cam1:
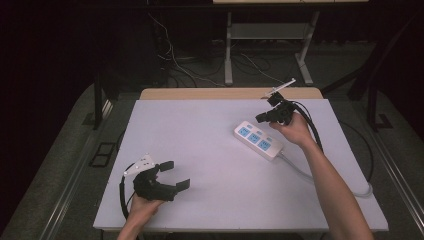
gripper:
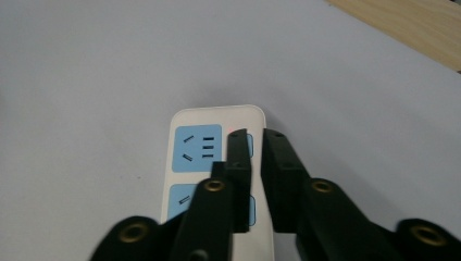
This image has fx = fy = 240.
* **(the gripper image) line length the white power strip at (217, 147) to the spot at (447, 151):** 0.159 metres
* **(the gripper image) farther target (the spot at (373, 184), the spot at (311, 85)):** the spot at (311, 85)
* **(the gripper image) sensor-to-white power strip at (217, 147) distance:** 0.163 metres
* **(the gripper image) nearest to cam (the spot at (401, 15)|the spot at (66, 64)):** the spot at (401, 15)
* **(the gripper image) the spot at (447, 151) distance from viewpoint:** 0.163 metres
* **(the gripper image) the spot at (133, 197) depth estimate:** 0.187 metres
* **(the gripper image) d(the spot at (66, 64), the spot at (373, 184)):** 0.316 metres
